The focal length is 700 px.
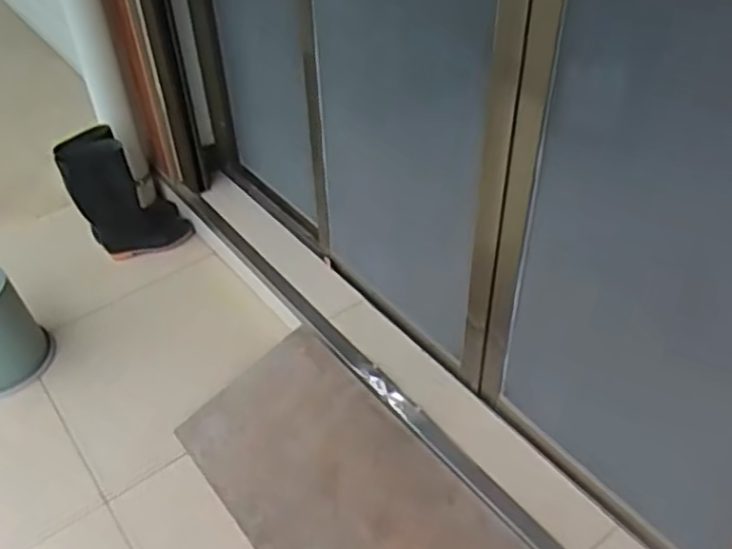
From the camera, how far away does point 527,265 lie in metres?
1.196

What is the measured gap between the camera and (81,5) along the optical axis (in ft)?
4.790

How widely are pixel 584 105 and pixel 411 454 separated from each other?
78.2 centimetres

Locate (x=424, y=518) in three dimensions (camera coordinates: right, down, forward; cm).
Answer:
(11.3, 47.3, 135.6)

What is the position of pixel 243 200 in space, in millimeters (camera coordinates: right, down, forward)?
(-319, -193, 1820)

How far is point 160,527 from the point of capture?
144.9 centimetres

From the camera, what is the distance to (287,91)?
1713 mm

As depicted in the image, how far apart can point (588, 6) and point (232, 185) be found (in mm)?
1194

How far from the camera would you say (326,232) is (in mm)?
1687

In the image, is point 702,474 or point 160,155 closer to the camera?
point 702,474

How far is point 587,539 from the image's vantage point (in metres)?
1.288

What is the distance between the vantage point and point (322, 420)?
1.501 metres

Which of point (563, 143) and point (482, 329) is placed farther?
point (482, 329)

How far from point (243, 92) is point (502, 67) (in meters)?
0.885

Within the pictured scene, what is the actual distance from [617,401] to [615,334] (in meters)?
0.149

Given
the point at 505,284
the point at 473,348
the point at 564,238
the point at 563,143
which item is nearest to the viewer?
the point at 563,143

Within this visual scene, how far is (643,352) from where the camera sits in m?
1.184

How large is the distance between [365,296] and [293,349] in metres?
0.208

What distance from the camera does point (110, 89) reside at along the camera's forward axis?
165.9 centimetres

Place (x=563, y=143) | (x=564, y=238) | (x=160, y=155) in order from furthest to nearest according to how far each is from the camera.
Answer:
(x=160, y=155) > (x=564, y=238) > (x=563, y=143)

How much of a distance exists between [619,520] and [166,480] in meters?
0.926

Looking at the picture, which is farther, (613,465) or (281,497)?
(281,497)

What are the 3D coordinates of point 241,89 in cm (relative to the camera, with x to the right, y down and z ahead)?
(-30.2, -44.7, 169.7)
